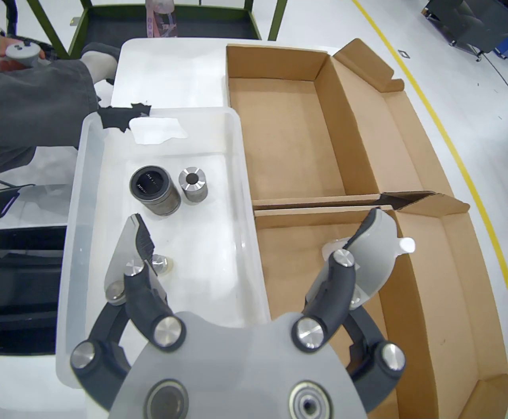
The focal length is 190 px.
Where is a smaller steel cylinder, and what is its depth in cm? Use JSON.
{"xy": [192, 185], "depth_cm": 26.7}
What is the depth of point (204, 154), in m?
0.336
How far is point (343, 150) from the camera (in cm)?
34.9
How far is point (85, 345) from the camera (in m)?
0.064
